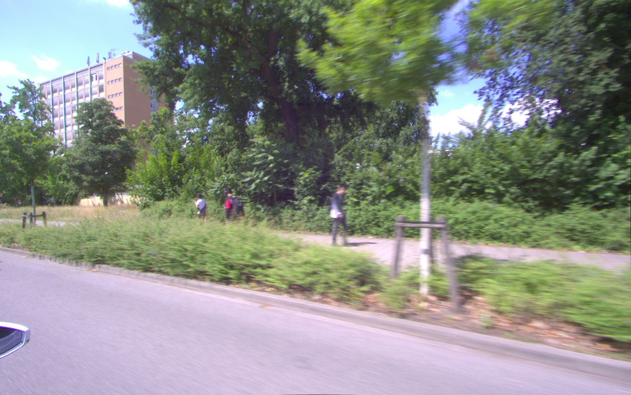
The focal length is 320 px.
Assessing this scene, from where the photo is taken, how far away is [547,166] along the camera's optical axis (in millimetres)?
9148

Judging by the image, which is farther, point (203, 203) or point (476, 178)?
point (203, 203)

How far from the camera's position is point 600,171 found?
8887 millimetres

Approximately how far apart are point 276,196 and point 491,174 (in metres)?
8.21

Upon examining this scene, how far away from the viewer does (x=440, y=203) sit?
10.2m

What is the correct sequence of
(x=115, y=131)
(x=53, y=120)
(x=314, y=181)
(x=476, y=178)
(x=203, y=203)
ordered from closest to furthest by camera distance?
(x=476, y=178)
(x=314, y=181)
(x=203, y=203)
(x=115, y=131)
(x=53, y=120)

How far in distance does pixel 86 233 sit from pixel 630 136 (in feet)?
48.0

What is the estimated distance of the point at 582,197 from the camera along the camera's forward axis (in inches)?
351

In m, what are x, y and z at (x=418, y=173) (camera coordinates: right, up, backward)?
(3.27, 0.90, -10.32)

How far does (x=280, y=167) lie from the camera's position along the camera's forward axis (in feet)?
44.1

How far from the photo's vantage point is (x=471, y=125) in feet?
34.0

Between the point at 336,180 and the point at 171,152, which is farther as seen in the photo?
the point at 171,152

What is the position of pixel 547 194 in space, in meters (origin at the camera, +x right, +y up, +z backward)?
(6.55, 0.24, -9.12)

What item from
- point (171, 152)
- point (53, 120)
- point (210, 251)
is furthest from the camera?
point (53, 120)

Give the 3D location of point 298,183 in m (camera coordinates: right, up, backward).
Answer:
(-0.75, 0.84, -14.03)

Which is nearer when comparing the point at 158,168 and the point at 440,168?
the point at 440,168

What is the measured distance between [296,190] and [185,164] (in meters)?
16.9

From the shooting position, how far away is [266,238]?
21.0 feet

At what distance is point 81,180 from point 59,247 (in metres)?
27.3

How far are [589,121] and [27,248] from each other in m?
18.3

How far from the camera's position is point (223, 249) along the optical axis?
18.6 feet

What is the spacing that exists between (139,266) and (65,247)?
314cm

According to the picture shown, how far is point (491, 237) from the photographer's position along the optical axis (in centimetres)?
905
